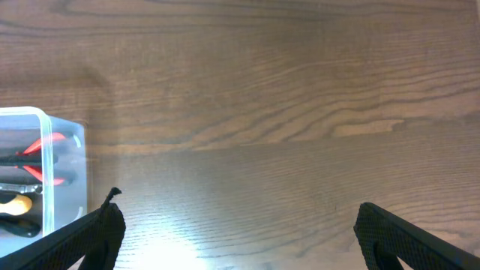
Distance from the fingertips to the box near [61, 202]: 31cm.
